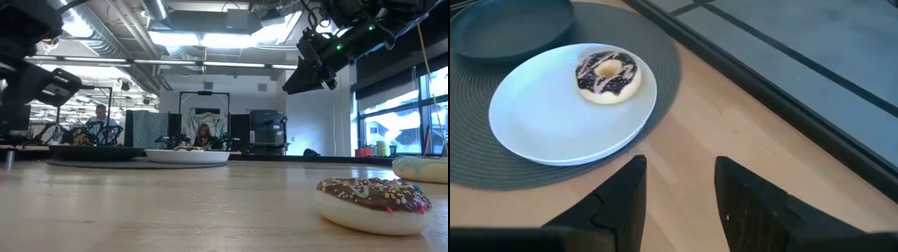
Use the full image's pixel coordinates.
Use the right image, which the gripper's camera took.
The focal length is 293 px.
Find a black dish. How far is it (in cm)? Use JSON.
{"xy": [508, 23], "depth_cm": 48.1}
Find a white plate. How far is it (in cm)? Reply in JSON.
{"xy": [539, 122], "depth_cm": 34.2}
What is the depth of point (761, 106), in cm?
35.8
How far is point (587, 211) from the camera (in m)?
0.065
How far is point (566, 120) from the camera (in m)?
0.345
